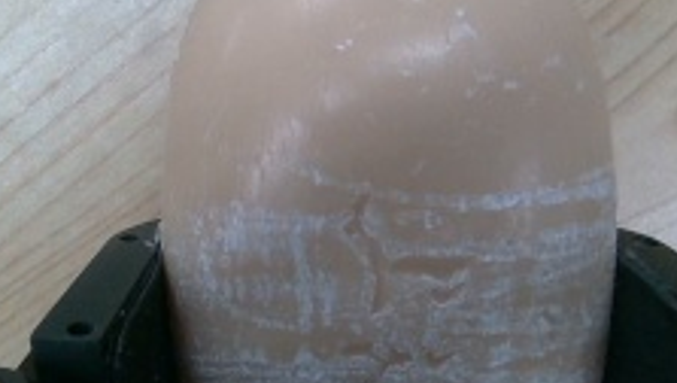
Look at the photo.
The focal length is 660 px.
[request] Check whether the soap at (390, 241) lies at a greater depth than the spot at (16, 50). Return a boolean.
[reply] false
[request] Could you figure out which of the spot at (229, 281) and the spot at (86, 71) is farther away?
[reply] My answer is the spot at (86, 71).
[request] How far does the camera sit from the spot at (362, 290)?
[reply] The camera is 6 centimeters from the spot at (362, 290).
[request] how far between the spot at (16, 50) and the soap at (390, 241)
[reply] About 7 centimeters apart.
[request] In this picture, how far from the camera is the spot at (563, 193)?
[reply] It's about 7 centimeters away.
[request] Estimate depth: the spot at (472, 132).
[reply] It's 6 centimeters away.
